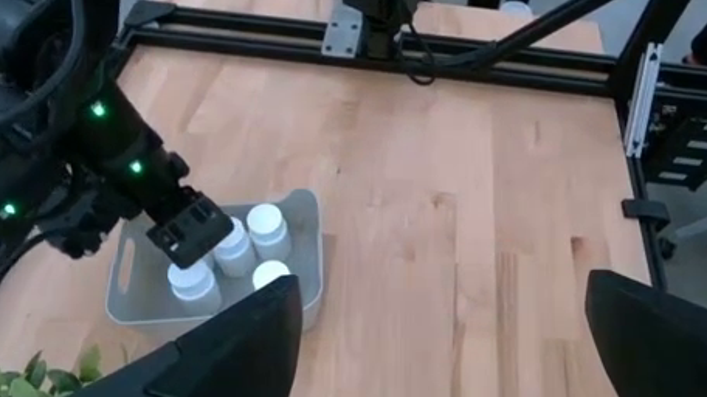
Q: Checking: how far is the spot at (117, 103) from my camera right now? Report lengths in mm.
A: 362 millimeters
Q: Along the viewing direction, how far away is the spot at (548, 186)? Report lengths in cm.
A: 63.7 centimeters
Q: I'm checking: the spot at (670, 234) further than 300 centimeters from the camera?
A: no
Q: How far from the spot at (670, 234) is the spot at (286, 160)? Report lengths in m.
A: 1.419 meters
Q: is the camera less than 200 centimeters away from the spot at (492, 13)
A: yes
